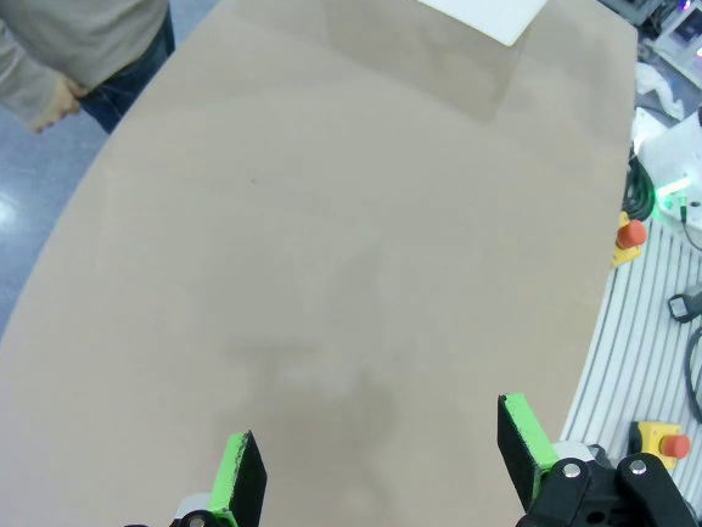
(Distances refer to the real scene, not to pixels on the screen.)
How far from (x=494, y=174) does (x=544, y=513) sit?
465 millimetres

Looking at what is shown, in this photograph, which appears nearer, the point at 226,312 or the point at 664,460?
the point at 226,312

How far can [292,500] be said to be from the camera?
1.244ft

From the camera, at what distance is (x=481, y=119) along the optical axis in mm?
509

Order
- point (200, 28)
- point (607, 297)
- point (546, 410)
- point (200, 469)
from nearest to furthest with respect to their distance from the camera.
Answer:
point (200, 469) → point (546, 410) → point (200, 28) → point (607, 297)

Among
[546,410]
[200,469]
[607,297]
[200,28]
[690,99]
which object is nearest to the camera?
[200,469]

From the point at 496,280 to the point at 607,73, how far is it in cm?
42.1

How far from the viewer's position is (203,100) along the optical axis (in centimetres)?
46.6

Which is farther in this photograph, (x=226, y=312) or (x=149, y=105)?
(x=149, y=105)

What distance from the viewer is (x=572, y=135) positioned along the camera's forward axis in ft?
1.730

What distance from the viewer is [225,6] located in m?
0.504

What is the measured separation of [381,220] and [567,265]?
8.99 inches

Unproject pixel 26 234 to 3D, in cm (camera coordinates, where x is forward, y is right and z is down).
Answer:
(128.6, -116.3, -11.9)

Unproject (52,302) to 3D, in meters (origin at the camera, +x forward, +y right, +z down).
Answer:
(0.391, -0.313, 0.038)

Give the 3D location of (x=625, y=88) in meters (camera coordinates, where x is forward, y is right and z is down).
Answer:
(0.573, 0.438, -0.284)

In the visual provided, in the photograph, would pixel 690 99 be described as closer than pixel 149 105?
No

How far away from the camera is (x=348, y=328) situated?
0.427m

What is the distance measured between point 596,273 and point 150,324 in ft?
1.657

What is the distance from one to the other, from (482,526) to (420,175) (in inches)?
15.21

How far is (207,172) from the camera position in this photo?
1.464ft

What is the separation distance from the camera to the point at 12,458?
34.1cm

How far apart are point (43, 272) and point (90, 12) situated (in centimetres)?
37.0

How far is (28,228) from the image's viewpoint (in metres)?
1.292
